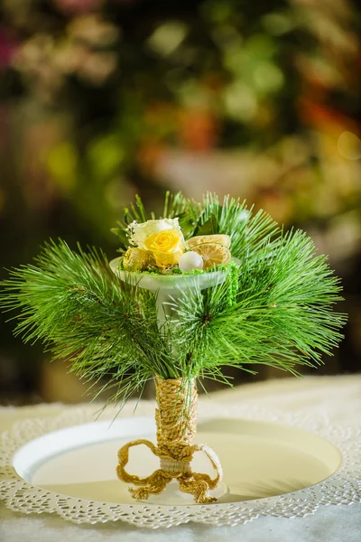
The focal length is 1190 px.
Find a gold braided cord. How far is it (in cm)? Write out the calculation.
Pixel: (173, 446)
Endpoints: (161, 492), (177, 378)
Size in the image = sqrt((177 - 161)^2 + (492 - 378)^2) = 115 px
Actual size ≈ 10.3 cm
Distance from the camera = focal length * actual size / size in the image = 1190 * 10.3 / 115 = 106.6 cm
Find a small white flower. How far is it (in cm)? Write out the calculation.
Pixel: (149, 229)
Endpoints: (129, 236), (178, 220)
Size in the image = sqrt((178 - 129)^2 + (236 - 220)^2) = 52 px
Actual size ≈ 4.4 cm
Distance from the camera = focal length * actual size / size in the image = 1190 * 4.4 / 52 = 100.7 cm
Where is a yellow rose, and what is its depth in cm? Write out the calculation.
Pixel: (165, 247)
Endpoints: (147, 237), (180, 255)
Size in the image = sqrt((180 - 147)^2 + (255 - 237)^2) = 38 px
Actual size ≈ 3.2 cm
Distance from the camera = focal length * actual size / size in the image = 1190 * 3.2 / 38 = 100.2 cm
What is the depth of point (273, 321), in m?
1.047
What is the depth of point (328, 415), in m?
1.262
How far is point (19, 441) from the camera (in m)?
1.171
